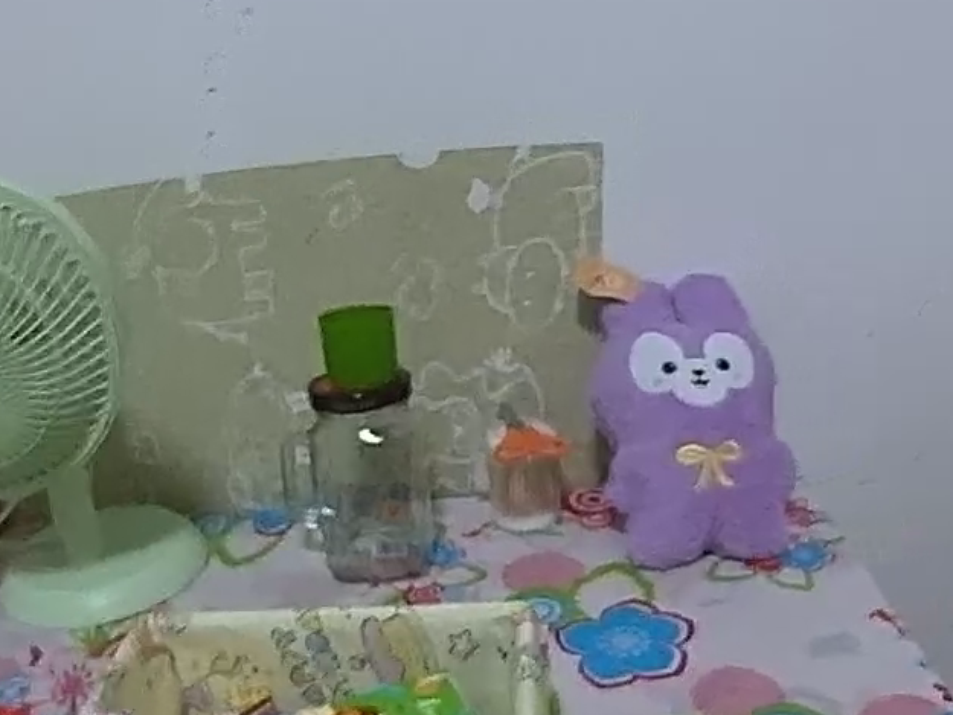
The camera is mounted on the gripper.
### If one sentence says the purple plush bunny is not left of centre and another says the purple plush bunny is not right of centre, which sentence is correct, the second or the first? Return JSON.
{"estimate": "the first"}

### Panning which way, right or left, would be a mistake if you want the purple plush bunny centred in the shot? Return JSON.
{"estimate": "left"}

